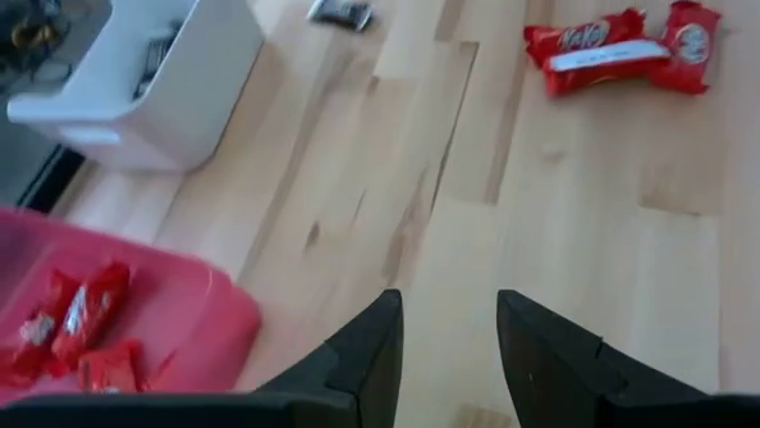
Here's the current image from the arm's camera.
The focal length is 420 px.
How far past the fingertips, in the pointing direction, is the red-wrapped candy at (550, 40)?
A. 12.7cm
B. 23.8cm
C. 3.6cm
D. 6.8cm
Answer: B. 23.8cm
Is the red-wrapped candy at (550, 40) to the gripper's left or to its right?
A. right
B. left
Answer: A. right
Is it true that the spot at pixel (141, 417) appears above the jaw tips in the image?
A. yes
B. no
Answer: B. no
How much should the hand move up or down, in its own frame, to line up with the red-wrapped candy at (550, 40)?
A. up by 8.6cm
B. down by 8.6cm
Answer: A. up by 8.6cm
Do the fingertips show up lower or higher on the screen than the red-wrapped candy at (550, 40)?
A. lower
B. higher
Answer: A. lower
